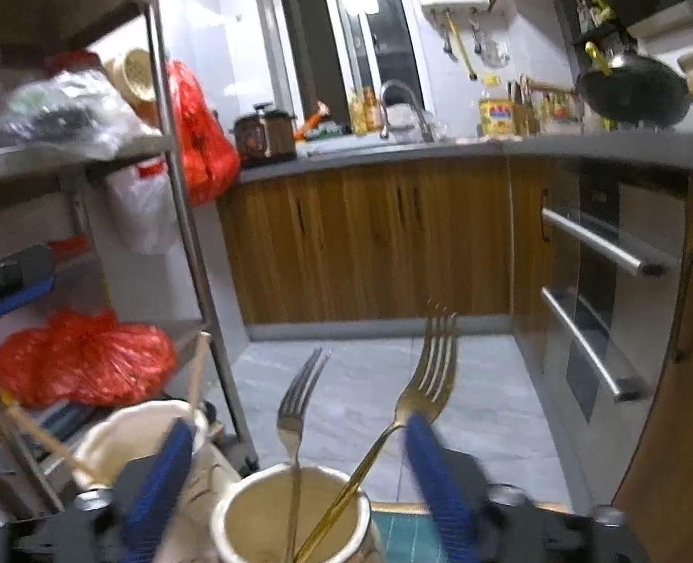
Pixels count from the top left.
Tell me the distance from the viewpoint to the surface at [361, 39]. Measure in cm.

Roughly 185 centimetres.

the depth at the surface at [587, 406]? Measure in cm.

Roughly 69 centimetres.

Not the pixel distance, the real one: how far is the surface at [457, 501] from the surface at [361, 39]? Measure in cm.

Roughly 226 centimetres.

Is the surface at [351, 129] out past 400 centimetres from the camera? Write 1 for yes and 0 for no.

0

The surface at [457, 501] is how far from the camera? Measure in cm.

Roughly 8 centimetres.

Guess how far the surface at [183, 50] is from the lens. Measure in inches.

Roughly 54 inches.

